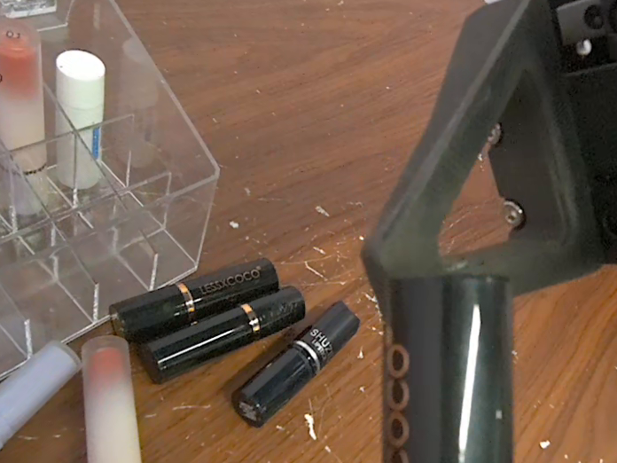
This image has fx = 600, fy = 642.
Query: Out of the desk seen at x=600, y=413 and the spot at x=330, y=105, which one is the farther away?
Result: The spot at x=330, y=105.
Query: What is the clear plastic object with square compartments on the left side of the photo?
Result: A cosmetics organizer
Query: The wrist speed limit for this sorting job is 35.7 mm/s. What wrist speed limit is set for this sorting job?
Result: 35.7 mm/s
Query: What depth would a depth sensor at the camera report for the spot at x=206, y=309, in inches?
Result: 12.2 inches.
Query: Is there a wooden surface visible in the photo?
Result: Yes, there is.
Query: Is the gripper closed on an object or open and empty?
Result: Closed on an object
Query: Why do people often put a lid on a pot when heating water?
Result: A lid traps heat and steam, so the water boils faster.
